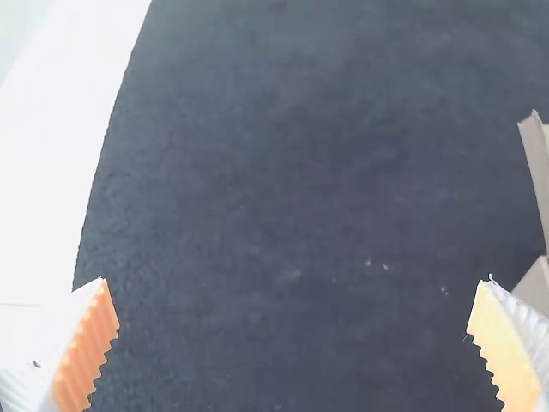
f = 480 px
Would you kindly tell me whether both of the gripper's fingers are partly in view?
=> Yes, both are partly visible.
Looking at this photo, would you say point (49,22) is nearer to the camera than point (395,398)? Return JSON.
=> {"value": false}
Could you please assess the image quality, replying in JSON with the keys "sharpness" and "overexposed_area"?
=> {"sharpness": "somewhat soft", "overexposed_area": "left side"}
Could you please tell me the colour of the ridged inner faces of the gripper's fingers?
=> Light orange
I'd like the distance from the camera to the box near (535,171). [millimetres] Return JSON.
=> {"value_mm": 370}
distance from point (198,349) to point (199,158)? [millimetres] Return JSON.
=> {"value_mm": 219}
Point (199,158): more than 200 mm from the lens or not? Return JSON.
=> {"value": true}
